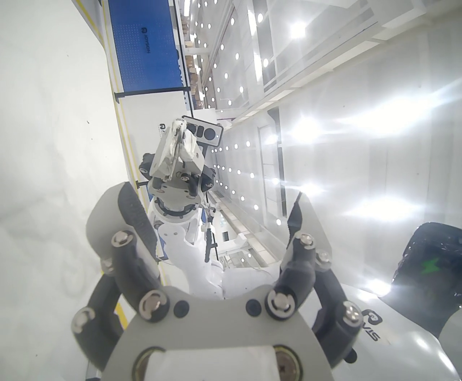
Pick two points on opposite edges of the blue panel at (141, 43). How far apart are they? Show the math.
Real size ≈ 88.7 cm
Endpoints: (115, 48), (173, 38)
Size in the image = √((173 - 115)² + (48 - 38)²) = 59 px
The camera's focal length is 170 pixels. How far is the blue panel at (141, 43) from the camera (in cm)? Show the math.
Depth = focal length · real size / size in the image = 170 · 88.7 / 59 = 255.6 cm
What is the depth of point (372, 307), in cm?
32.2
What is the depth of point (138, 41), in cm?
244.7
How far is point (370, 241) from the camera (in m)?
3.71
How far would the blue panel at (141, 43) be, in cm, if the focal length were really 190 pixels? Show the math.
Depth = focal length · real size / size in the image = 190 · 88.7 / 59 = 285.6 cm
